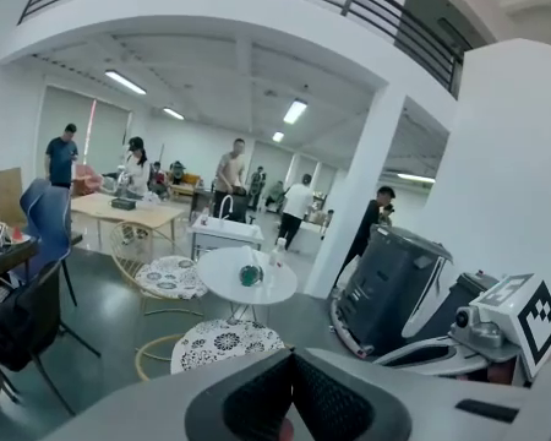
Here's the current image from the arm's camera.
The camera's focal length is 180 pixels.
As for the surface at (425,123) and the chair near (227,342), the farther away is the surface at (425,123).
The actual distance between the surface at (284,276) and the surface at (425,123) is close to 8 feet.
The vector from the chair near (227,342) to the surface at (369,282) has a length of 4 feet.
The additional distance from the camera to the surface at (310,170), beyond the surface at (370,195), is 12 feet.
